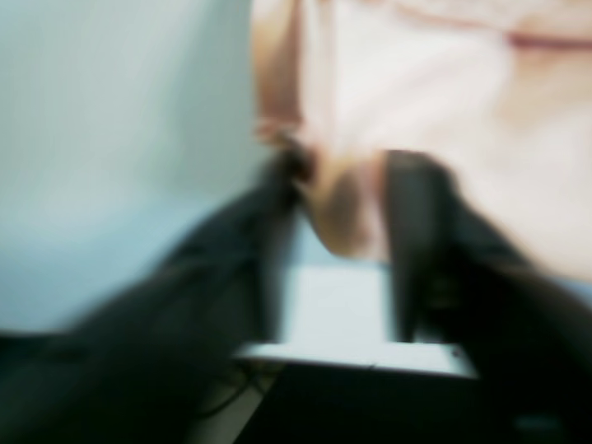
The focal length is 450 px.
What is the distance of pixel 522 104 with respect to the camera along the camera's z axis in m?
0.135

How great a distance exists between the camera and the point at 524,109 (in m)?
0.135

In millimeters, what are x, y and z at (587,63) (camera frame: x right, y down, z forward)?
(94, -51, 131)

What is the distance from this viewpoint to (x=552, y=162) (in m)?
0.134

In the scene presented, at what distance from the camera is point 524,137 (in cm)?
13.5

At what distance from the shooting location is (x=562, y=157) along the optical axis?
0.439 ft

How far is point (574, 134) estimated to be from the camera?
0.133 metres

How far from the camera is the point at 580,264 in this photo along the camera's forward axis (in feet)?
0.448

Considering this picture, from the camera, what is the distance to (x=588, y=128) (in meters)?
0.132

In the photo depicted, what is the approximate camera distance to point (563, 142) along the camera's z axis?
0.437 feet

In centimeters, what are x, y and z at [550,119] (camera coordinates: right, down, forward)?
(8.2, -3.3, 13.4)

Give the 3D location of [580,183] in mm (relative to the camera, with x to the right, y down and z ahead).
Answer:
(92, -12, 134)
